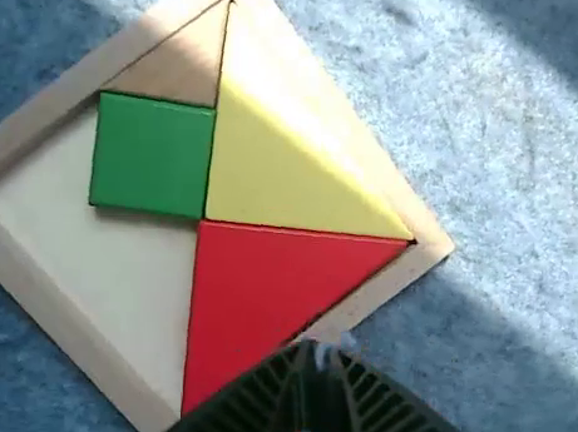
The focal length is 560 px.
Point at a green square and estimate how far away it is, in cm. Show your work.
Position in the image: (153, 142)
Edge pixels: (96, 148), (209, 162)
Apparent size = √((209 - 96)² + (162 - 148)²) = 114 px
Real size ≈ 3.4 cm
Depth = focal length × real size / apparent size = 560 × 3.4 / 114 = 16.7 cm
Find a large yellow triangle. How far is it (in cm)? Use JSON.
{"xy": [281, 169], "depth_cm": 18.1}
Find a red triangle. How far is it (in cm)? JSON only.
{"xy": [263, 279], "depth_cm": 18.3}
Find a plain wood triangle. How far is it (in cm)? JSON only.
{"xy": [181, 70], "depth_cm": 17.6}
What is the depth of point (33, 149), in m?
0.177
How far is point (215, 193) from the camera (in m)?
0.179
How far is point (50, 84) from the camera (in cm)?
17.9
